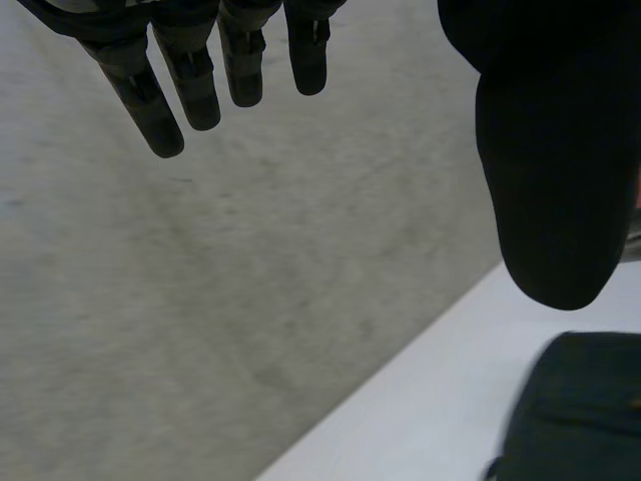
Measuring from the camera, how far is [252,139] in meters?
0.66

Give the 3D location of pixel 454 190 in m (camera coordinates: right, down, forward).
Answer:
(0.279, -0.111, 0.825)

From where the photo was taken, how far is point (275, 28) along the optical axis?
0.73m

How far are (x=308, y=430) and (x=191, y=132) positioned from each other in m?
0.50

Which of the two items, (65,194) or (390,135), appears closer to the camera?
(65,194)

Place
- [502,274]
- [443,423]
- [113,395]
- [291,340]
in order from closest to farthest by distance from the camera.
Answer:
[443,423], [113,395], [291,340], [502,274]

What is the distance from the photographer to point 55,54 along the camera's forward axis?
56.4 cm

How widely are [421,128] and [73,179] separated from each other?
640 mm

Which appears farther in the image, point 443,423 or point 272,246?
point 272,246

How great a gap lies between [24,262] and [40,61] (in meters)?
0.29

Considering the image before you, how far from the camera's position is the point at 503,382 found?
1.430ft

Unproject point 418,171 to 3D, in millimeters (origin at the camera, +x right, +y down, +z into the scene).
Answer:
(196, -146, 796)

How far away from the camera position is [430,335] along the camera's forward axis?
684mm

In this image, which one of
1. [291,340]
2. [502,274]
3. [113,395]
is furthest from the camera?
[502,274]

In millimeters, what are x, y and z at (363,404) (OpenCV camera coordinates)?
(62, 240, 585)

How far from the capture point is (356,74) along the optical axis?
0.78 metres

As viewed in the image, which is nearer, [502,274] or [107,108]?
[107,108]

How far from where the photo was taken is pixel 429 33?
2.938 feet

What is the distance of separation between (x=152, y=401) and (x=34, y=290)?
0.21m

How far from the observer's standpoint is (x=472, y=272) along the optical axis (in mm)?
800

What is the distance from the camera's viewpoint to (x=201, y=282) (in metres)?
0.58

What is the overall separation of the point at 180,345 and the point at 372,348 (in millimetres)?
311

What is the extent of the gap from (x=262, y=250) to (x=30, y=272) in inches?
12.17
